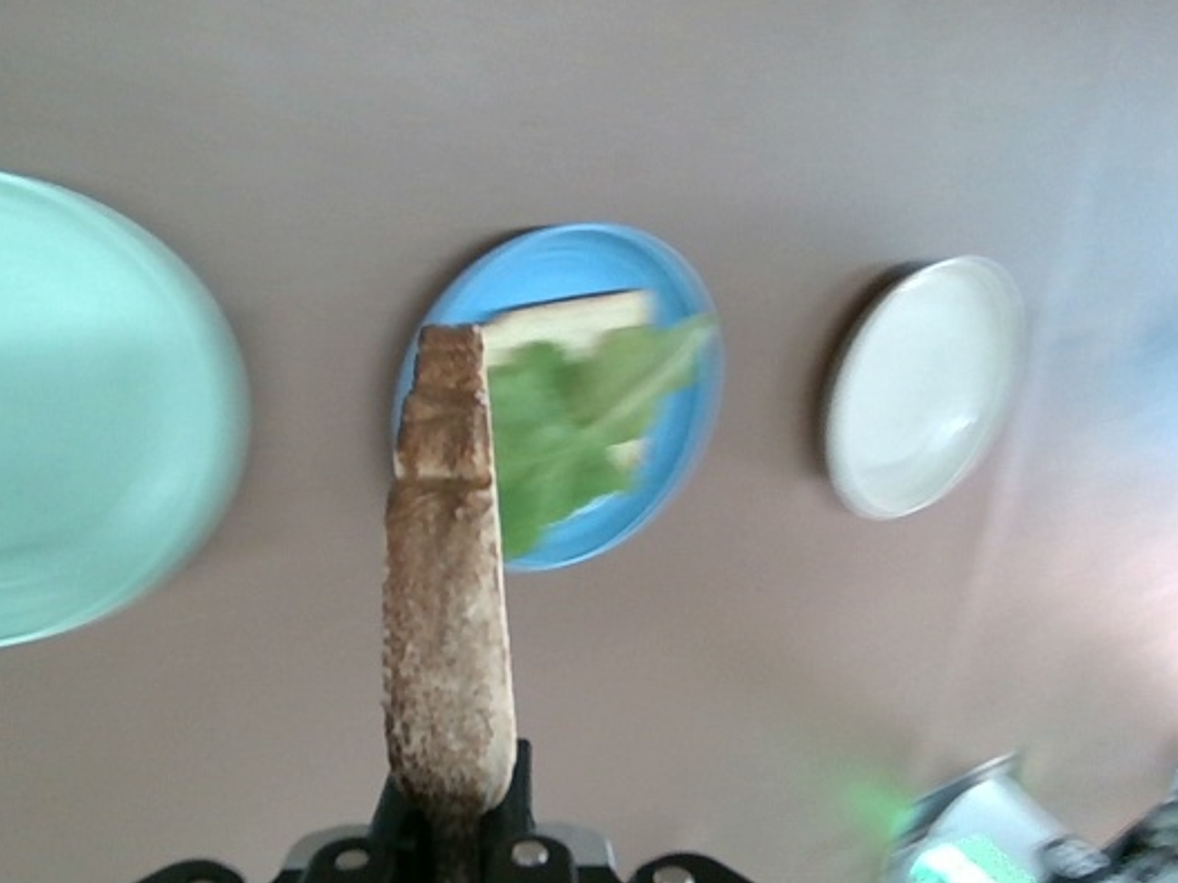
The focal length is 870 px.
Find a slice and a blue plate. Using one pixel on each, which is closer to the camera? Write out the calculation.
Slice: pixel (450, 609), depth ≈ 12.8 cm
Blue plate: pixel (689, 423), depth ≈ 54.0 cm
Compare the depths: 12.8 < 54.0
Closer to the camera: slice
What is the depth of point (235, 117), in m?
0.375
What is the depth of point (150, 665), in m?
0.436
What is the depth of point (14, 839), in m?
0.430
